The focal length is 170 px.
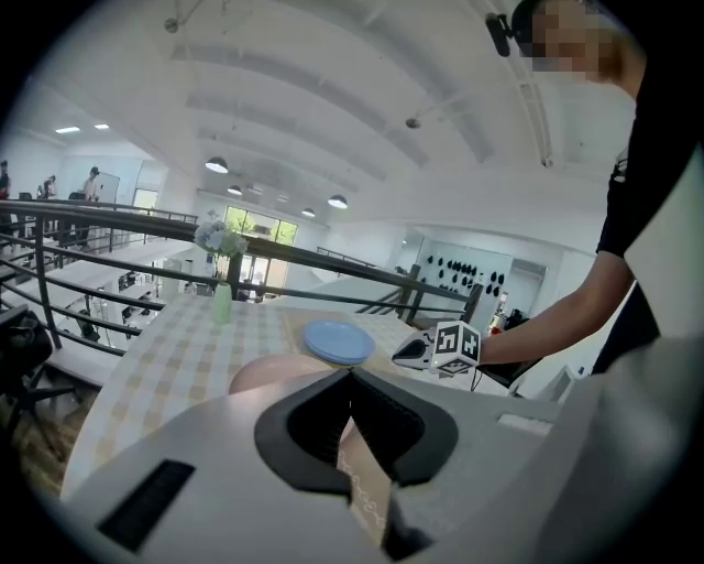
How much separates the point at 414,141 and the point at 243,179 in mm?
5324

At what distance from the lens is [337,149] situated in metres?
3.267

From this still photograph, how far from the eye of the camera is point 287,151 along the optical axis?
11.285 feet

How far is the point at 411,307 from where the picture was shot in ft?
4.823

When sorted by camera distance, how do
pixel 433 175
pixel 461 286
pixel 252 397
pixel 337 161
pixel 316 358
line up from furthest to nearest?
pixel 461 286, pixel 337 161, pixel 433 175, pixel 316 358, pixel 252 397

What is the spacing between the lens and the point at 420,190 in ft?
11.487

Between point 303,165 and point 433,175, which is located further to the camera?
point 303,165

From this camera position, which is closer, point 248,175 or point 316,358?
point 316,358

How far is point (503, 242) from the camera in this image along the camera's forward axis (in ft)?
9.754

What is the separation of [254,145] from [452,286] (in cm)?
661.2

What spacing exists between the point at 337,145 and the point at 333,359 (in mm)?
4369

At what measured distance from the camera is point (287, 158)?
365.9 cm

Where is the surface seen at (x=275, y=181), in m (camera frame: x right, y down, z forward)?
(-2.497, -3.465, 4.724)

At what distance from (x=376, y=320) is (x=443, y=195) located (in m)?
3.557

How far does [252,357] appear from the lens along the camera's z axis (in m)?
0.374

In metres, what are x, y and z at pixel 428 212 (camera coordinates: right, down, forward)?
(1.760, -1.669, 3.402)

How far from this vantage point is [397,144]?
109.72 inches

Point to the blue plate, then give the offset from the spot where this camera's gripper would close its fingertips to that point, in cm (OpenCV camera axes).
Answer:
(339, 343), offset (-4.9, 15.2, 46.4)

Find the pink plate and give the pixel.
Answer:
[281,376]
